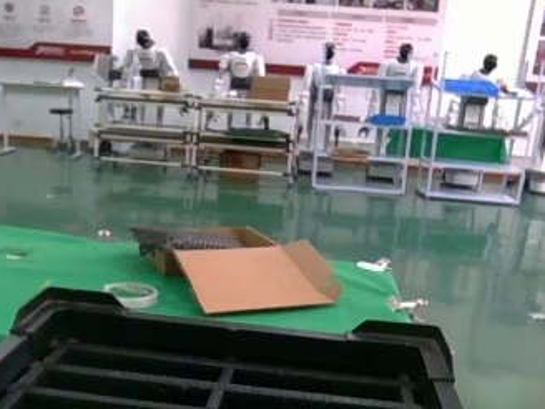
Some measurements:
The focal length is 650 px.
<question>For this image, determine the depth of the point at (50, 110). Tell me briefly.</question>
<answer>Maybe 7.14 metres.</answer>
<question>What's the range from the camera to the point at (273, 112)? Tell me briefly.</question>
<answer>Somewhere near 6.59 metres.</answer>
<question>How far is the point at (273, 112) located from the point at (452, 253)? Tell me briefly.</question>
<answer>roughly 2.53 metres</answer>
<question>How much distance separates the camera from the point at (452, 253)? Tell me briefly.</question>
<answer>Its depth is about 4.82 metres.</answer>
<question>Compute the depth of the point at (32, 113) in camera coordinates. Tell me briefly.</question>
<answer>It's 7.18 metres away.</answer>
